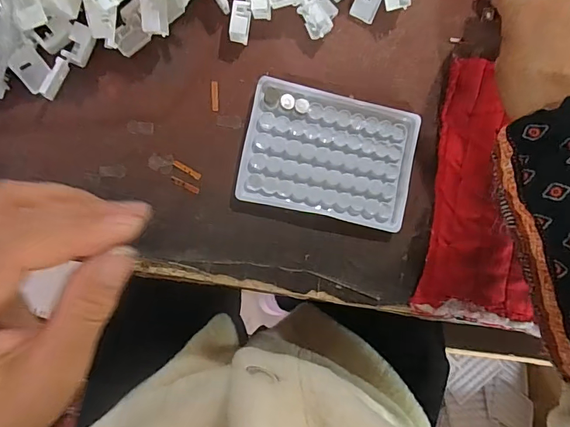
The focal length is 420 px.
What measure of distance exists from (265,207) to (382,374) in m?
0.242

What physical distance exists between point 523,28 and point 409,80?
0.090 metres

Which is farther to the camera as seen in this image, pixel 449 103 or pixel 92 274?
pixel 449 103

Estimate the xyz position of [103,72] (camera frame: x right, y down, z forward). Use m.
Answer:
(-0.130, -0.101, 0.309)

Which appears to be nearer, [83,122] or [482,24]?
[83,122]

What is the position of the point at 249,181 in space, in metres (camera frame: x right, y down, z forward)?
(-0.026, -0.023, 0.317)

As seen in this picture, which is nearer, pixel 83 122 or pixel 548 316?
pixel 548 316

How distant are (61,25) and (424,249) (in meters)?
0.308

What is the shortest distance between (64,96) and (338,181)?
0.207m

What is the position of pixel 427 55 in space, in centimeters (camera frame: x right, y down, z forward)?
(11.8, -13.0, 34.9)

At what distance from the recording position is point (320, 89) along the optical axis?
1.082ft

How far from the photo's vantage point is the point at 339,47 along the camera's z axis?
335 mm

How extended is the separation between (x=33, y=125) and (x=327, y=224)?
220 mm

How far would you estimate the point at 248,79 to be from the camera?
12.73 inches

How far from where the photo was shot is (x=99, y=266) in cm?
16.6

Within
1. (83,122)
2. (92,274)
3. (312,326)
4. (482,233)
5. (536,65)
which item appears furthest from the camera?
(312,326)

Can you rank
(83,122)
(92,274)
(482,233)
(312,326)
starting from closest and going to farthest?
(92,274), (83,122), (482,233), (312,326)

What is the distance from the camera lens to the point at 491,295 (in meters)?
0.342

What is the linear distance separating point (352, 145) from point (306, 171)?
4.3cm

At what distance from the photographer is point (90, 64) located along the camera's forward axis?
30.6cm

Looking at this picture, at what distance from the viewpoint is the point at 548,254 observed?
26.2cm

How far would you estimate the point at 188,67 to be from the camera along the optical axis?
0.319m

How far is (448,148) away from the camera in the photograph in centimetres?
33.9
